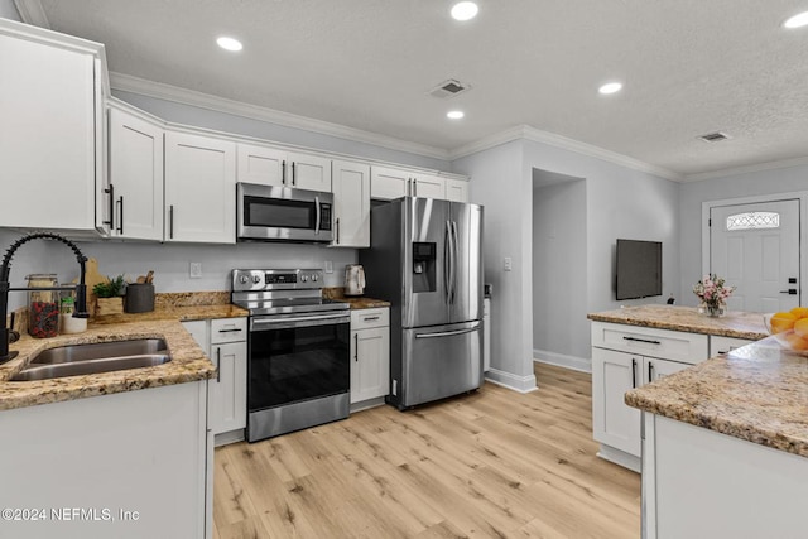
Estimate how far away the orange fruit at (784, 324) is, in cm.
127.2
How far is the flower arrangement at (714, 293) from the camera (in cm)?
232.0
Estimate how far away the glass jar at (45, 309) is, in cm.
172.4
